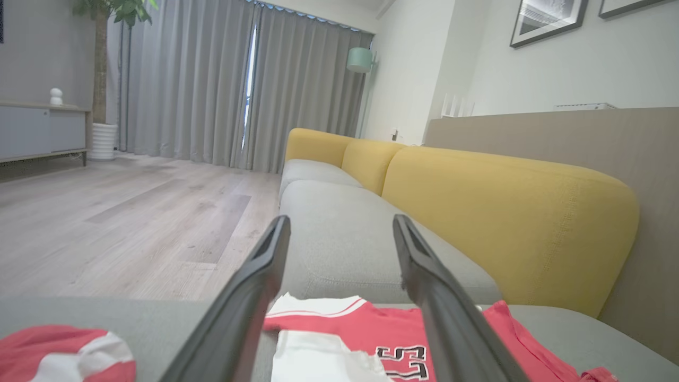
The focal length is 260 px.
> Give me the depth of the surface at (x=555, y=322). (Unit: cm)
Roughly 48 cm
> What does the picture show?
A gripper is held over red and white clothing on a grey sofa with yellow backrests in a living room.
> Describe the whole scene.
This is a living room with a pale wood floor, a grey sofa with yellow backrests, and closed grey curtains at the far end. Red and white clothing lies on the sofa below two dark gripper fingers. A potted plant and a low cabinet stand on the left, and a floor lamp with a green shade is near the curtains.
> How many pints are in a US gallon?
There are 8 pints in a US gallon.
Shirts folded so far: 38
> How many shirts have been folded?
38 shirts
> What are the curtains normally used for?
They are normally used to cover a window, blocking light and giving privacy.
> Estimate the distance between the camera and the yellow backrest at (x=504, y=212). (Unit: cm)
Roughly 77 cm
